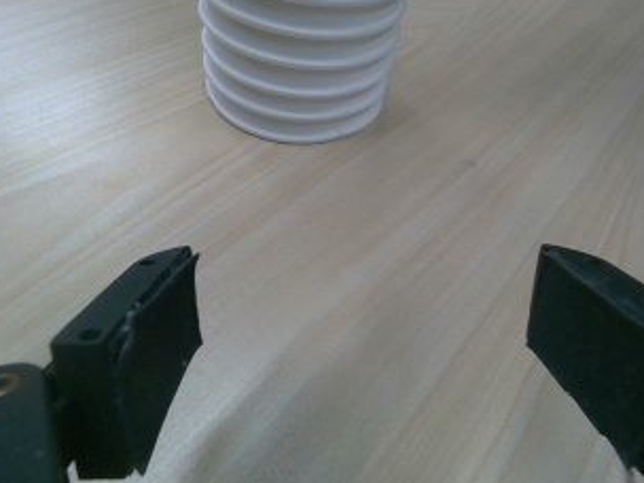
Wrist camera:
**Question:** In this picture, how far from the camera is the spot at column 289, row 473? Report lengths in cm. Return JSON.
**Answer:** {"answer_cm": 12.2}

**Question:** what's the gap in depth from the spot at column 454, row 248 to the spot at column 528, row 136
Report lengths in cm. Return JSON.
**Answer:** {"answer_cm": 5.4}

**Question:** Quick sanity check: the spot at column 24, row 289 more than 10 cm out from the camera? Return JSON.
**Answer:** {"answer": true}

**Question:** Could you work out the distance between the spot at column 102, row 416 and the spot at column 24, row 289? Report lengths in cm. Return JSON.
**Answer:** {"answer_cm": 10.3}

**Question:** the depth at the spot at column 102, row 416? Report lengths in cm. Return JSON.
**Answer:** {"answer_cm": 6.5}

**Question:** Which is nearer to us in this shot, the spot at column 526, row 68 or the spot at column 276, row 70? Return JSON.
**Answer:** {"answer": "spot at column 276, row 70"}

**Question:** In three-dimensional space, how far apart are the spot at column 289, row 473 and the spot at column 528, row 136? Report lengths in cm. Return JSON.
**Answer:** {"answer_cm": 19.7}

